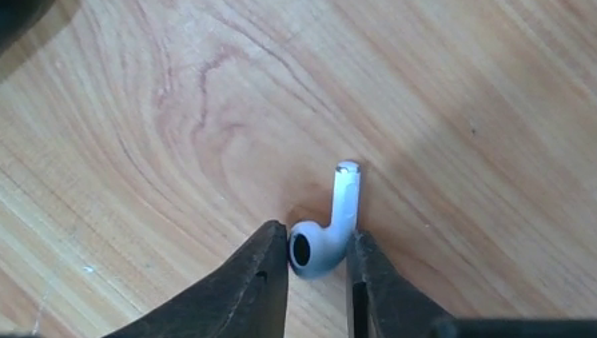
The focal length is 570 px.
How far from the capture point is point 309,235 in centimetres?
15.0

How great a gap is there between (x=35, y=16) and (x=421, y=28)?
0.096 meters

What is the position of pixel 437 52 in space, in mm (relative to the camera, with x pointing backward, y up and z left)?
(-133, 27, -33)

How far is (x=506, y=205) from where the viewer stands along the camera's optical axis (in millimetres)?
139

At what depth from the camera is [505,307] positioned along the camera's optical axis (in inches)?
5.78

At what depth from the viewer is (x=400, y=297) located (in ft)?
0.306

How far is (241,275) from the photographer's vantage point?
0.352 ft

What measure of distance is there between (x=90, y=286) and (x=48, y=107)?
55 millimetres

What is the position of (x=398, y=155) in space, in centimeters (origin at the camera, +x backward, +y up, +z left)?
(-14.2, 0.3, -2.5)

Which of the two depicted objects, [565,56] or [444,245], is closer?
[565,56]

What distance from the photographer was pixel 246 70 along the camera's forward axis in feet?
0.478

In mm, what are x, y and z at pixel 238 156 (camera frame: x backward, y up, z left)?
(-153, 3, 15)

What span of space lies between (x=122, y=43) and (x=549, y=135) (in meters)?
0.110

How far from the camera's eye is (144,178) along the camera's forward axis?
0.162 meters

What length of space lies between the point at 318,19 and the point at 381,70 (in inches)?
0.76

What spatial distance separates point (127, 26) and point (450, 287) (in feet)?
0.355

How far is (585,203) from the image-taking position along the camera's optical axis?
13.4 cm

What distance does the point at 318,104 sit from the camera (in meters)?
0.144

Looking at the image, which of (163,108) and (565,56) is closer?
(565,56)
